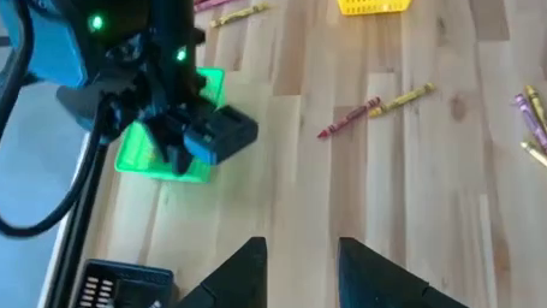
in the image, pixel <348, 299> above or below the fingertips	below
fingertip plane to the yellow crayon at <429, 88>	41 cm
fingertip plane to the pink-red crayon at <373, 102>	41 cm
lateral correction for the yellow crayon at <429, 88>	right
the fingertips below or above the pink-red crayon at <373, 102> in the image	below
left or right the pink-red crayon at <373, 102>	right
